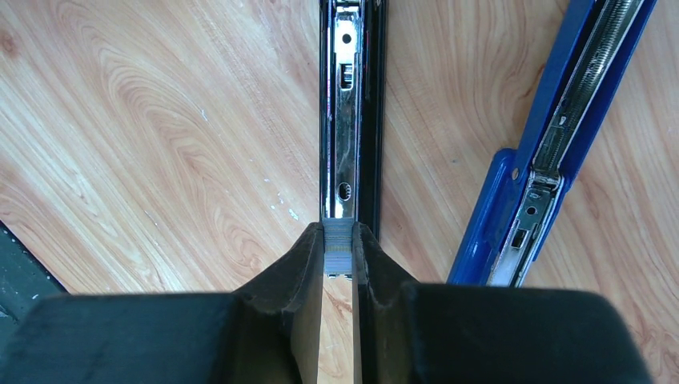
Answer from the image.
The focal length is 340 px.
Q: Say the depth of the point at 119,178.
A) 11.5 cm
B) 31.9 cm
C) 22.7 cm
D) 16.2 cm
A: C
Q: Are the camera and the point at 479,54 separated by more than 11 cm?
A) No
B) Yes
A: B
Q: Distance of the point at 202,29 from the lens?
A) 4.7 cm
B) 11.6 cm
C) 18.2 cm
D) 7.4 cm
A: C
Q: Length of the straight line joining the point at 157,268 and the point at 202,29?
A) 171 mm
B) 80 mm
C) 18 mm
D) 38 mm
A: A
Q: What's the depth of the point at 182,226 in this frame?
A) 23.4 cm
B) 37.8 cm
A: A
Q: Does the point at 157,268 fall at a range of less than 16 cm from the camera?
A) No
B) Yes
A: A
